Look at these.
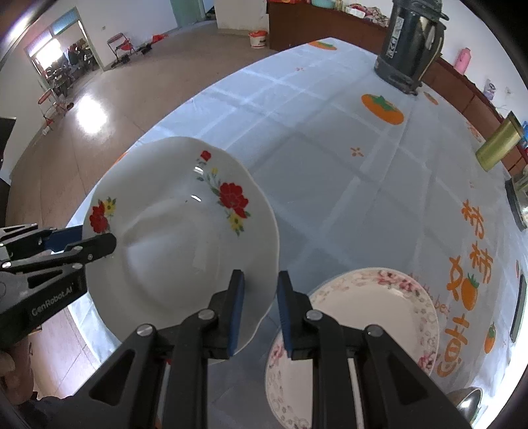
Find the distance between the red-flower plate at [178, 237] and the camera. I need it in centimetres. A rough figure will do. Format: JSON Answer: {"result_cm": 15}
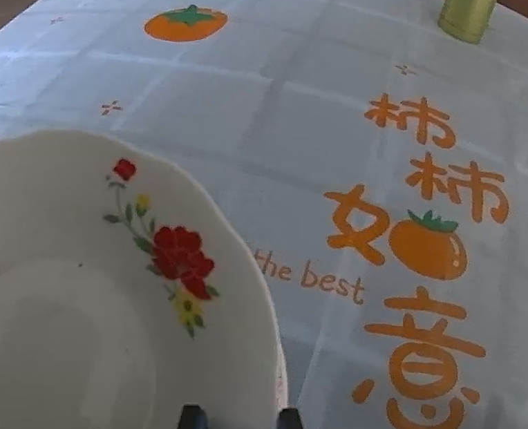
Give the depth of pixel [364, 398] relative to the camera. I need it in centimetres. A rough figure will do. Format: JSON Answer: {"result_cm": 21}
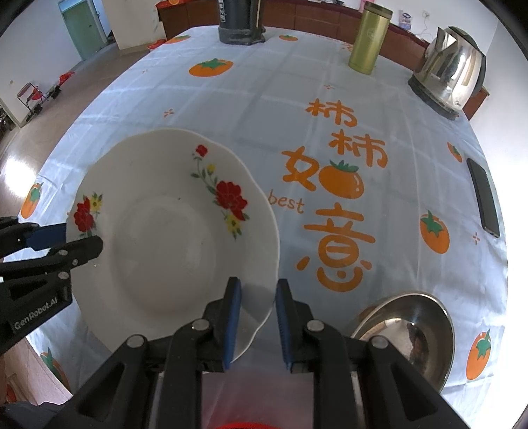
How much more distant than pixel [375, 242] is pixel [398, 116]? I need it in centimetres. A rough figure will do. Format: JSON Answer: {"result_cm": 10}
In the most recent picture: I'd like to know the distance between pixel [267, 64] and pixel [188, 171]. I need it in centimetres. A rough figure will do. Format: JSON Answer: {"result_cm": 35}
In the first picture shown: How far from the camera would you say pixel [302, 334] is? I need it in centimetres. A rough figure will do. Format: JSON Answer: {"result_cm": 7}
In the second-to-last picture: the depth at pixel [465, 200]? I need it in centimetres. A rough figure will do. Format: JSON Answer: {"result_cm": 29}
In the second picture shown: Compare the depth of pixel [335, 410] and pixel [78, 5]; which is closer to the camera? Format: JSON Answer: {"result": "pixel [335, 410]"}
